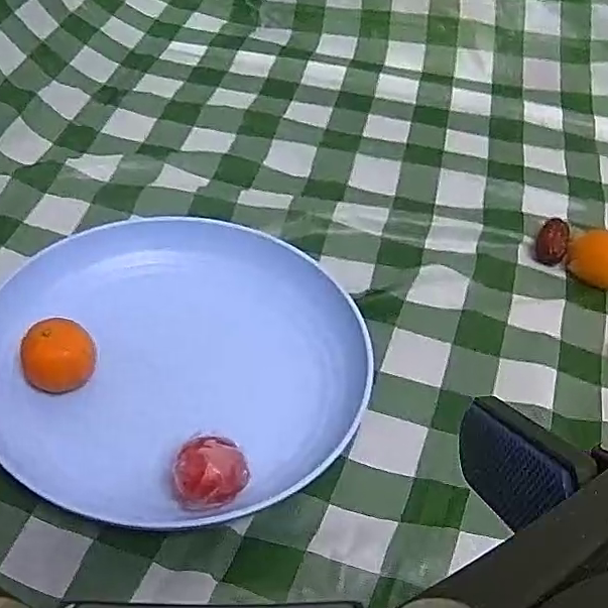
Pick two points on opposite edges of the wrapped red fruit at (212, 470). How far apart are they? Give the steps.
Actual span ≈ 3.4 cm
Edges: (169, 481), (247, 463)
Span in pixels = sqrt((247 - 169)^2 + (481 - 463)^2) = 80 px
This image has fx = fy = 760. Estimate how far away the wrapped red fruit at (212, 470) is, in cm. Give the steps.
Depth = focal length * actual span / span in pixels = 760 * 3.4 / 80 = 32.3 cm
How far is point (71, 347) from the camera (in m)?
0.359
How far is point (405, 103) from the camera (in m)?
0.589
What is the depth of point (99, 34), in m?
0.637
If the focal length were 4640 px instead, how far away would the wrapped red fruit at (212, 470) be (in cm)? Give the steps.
Depth = focal length * actual span / span in pixels = 4640 * 3.4 / 80 = 197.2 cm
